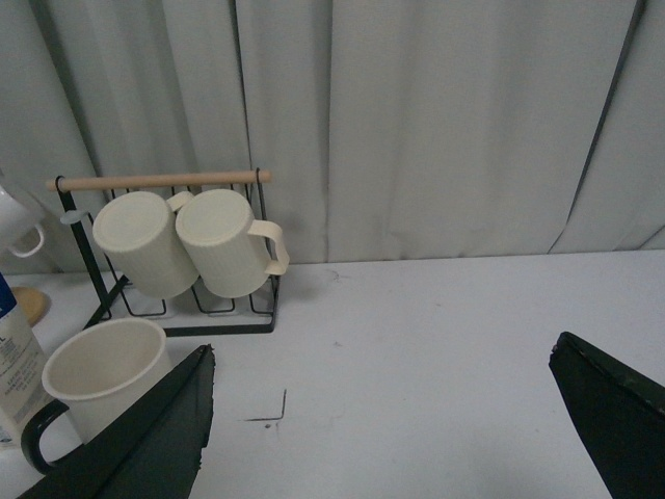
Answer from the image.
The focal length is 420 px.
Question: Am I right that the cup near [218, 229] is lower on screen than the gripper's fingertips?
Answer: No.

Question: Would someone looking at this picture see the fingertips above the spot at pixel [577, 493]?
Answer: Yes.

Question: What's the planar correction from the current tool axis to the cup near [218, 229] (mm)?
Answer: The gripper should go 118 millimetres to the left and 107 millimetres down.

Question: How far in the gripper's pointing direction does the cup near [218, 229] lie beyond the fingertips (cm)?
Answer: Estimated 27.7 centimetres.

